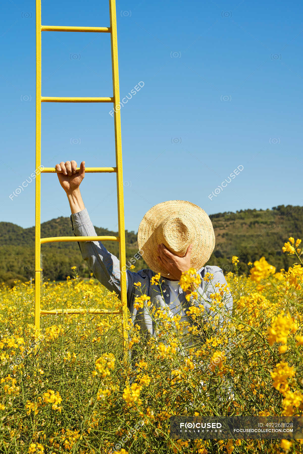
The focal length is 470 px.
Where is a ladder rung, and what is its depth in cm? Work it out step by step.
Pixel: (80, 311)
Edges: (40, 311), (121, 311)
Size in pixels = 121 − 40 = 81 px
Physical size ≈ 33.2 cm
Depth = focal length × physical size ÷ size in pixels = 470 × 33.2 ÷ 81 = 192.6 cm
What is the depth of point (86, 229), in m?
2.098
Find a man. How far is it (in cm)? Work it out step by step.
Pixel: (161, 253)
Edges: (55, 166), (230, 313)
Size in pixels = √((230 − 55)² + (313 − 166)²) = 229 px
Physical size ≈ 106.2 cm
Depth = focal length × physical size ÷ size in pixels = 470 × 106.2 ÷ 229 = 218.0 cm
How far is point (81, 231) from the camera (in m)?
2.096
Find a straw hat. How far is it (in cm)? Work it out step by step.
Pixel: (176, 233)
Edges: (137, 234), (214, 233)
Size in pixels = √((214 − 137)² + (234 − 233)²) = 77 px
Physical size ≈ 38.0 cm
Depth = focal length × physical size ÷ size in pixels = 470 × 38.0 ÷ 77 = 231.9 cm
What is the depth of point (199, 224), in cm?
237.7
